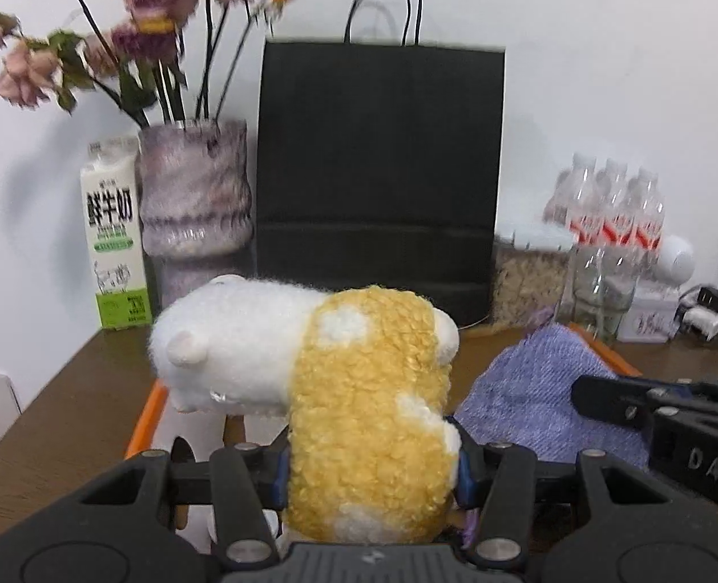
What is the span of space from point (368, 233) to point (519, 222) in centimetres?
21.4

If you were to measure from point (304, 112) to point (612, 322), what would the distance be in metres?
0.44

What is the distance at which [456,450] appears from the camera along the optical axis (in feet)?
0.36

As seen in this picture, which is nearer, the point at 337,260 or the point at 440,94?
the point at 440,94

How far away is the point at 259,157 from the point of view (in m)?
0.42

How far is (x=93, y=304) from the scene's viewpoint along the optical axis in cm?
58.3

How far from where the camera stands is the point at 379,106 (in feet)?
1.34

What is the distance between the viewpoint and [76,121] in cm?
48.9

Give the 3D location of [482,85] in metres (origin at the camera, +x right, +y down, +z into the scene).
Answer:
(0.125, -0.216, 0.392)

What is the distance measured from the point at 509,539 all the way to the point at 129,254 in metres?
0.52

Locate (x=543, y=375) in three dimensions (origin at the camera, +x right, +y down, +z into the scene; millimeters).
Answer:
(89, 40, 190)

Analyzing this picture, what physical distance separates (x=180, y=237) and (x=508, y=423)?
0.37 meters

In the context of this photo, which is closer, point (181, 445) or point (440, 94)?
point (181, 445)

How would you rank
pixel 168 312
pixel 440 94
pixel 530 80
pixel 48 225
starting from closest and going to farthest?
pixel 168 312 < pixel 440 94 < pixel 530 80 < pixel 48 225

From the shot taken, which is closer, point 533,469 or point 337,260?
point 533,469

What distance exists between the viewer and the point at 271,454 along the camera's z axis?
0.11m

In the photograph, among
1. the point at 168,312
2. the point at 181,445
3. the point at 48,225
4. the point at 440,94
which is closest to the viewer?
the point at 168,312

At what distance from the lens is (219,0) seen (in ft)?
1.02

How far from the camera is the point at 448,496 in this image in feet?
0.34

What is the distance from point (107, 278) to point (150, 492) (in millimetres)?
480

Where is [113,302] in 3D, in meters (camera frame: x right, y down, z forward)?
(-0.311, 0.008, 0.476)

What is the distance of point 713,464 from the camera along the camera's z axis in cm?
7.1

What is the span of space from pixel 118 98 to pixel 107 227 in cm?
15.7
